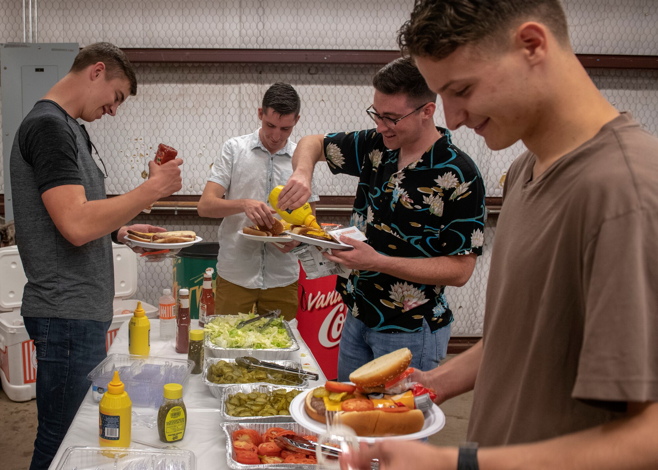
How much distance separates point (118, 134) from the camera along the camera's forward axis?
467 cm

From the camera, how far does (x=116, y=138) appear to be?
467 cm

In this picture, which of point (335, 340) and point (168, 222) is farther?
point (168, 222)

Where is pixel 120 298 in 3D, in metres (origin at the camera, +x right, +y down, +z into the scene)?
(-1.66, 0.51, 4.17)

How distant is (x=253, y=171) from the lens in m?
3.52

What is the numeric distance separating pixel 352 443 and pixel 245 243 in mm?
2590

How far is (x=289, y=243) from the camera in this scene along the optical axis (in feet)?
10.1

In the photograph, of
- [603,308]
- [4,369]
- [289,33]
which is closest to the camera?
[603,308]

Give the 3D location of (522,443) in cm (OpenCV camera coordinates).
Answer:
(34, 36, 91)

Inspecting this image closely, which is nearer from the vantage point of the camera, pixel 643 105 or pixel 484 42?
pixel 484 42

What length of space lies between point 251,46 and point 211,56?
0.41m

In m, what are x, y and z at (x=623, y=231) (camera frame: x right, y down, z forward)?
(0.38, 0.00, 0.67)

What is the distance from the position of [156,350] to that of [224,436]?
83 cm

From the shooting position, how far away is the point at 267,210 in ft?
9.52

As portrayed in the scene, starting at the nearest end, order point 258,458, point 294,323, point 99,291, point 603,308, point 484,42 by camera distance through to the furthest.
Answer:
point 603,308 < point 484,42 < point 258,458 < point 99,291 < point 294,323

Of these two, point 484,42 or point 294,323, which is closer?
point 484,42

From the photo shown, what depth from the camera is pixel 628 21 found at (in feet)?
16.1

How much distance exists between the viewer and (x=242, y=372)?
1921mm

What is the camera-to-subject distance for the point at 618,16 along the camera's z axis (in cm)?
491

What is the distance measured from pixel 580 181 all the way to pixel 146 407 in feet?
5.09

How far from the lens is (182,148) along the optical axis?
4.75 meters

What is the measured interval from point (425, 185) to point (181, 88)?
334cm

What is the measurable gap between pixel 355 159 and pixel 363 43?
2751 mm
